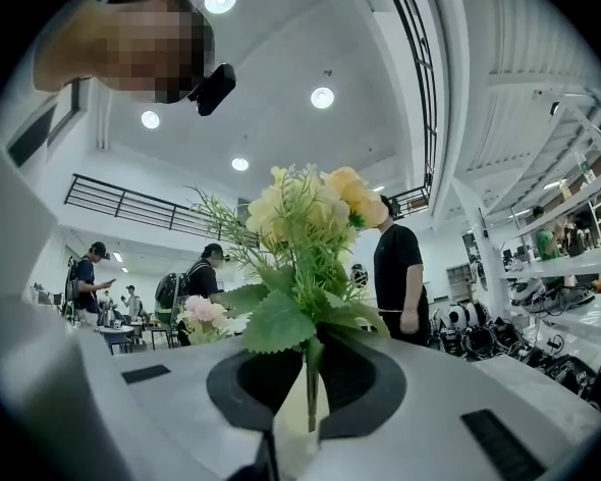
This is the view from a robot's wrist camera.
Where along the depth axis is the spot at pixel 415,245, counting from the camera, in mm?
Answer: 827 mm
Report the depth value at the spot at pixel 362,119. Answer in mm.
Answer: 4046 mm
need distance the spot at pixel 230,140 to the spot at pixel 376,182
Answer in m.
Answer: 6.62 m
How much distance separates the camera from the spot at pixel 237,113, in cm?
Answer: 364 cm
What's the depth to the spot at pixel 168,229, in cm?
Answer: 351 cm
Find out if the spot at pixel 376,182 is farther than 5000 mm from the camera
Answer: Yep
